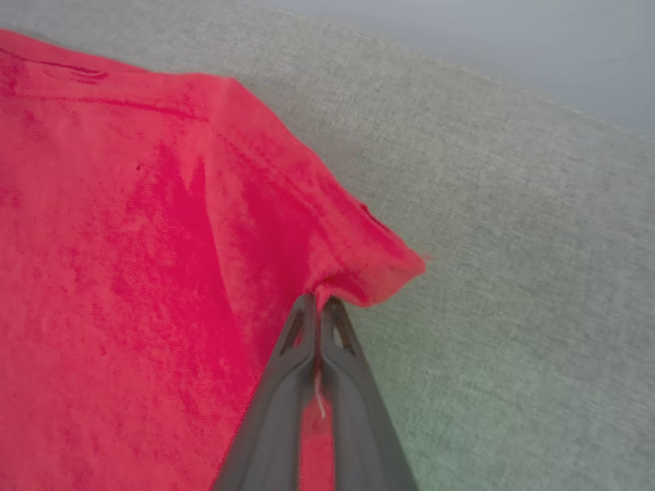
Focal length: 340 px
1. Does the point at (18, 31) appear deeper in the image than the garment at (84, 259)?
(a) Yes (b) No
a
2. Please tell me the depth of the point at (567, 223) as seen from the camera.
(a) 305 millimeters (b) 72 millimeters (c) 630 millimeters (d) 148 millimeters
d
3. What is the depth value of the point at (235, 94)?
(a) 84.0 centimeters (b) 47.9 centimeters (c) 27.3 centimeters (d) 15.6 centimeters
d
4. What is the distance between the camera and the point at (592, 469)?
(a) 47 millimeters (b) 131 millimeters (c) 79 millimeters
b
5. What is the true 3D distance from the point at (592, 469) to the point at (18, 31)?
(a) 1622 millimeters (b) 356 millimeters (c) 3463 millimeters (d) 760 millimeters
b
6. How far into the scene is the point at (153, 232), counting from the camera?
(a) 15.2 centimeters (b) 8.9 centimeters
a
